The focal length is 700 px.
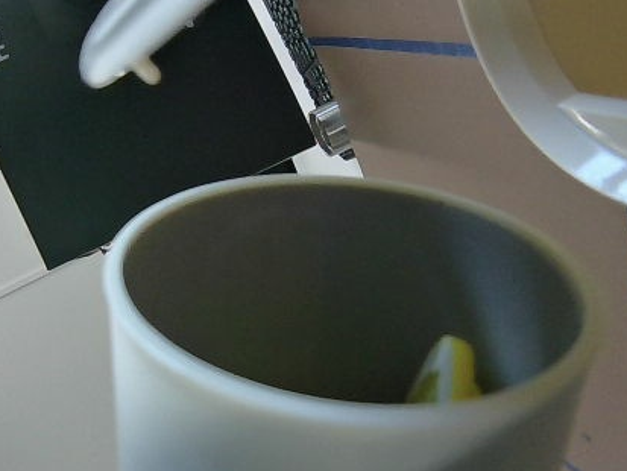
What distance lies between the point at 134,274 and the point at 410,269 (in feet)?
0.198

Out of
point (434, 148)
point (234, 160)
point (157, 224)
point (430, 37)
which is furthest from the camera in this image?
point (234, 160)

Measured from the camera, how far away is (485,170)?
1.718ft

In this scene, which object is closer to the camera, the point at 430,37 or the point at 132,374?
the point at 132,374

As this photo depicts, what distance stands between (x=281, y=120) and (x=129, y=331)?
67.6 cm

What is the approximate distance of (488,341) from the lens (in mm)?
146

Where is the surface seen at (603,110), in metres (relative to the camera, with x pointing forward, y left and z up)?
(0.176, -0.071, 0.031)

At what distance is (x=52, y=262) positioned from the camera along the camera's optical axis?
68.4 cm

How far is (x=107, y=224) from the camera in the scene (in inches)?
27.76

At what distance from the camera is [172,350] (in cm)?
9.3

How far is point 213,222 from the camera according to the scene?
136 mm

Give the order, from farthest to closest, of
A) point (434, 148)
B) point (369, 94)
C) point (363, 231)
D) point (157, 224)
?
point (369, 94) > point (434, 148) > point (363, 231) > point (157, 224)

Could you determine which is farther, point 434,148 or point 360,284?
point 434,148

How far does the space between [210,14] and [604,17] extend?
618mm

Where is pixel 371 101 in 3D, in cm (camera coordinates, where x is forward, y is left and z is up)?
(65.7, -5.4, 12.6)

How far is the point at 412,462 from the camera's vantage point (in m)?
0.083

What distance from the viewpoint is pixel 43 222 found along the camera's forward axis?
0.688m

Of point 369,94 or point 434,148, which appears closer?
point 434,148

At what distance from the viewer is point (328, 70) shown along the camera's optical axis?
2.352 feet

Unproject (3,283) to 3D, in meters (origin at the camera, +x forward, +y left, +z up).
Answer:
(2.487, 1.125, -0.175)

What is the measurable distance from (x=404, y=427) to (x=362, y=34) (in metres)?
0.558

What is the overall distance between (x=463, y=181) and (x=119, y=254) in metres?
0.475

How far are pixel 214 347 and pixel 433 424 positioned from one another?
64 mm
